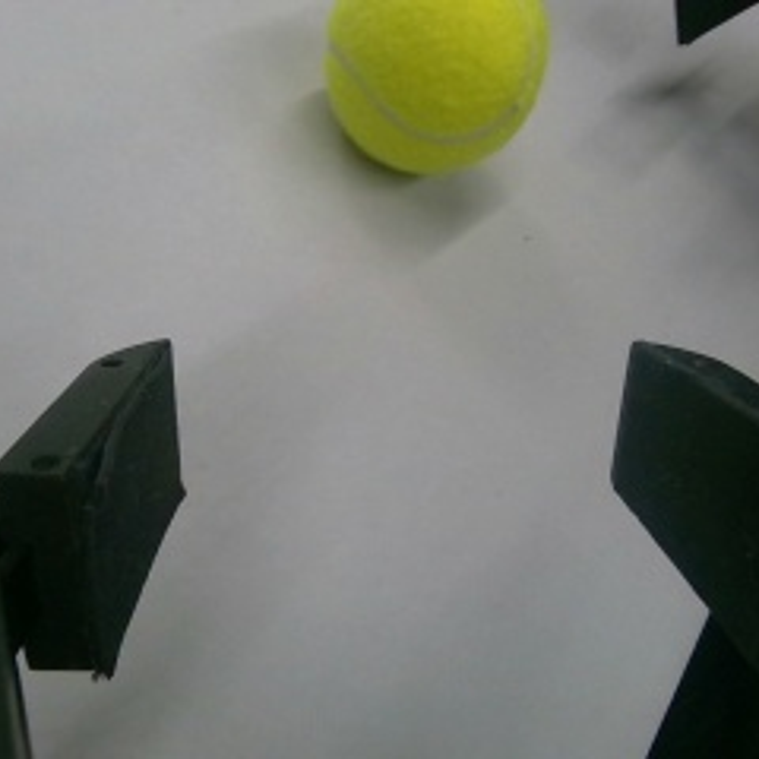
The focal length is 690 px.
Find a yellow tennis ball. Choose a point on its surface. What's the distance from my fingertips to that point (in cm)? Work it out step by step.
Where the fingertips would meet: pixel (390, 392), depth ≈ 11.2 cm
Yellow tennis ball: pixel (434, 61), depth ≈ 17.9 cm
Ahead = object depth - fingertip depth = 17.9 - 11.2 = 6.7 cm
Right of the fingertips ≈ 1.8 cm
Down from the fingertips ≈ -8.5 cm
Total distance = √(ahead² + right² + down²) = √(6.7² + 1.8² + (-8.5)²) = 11.0 cm
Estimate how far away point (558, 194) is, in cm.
25.9
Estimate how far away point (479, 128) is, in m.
0.191
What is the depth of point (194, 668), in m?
0.143
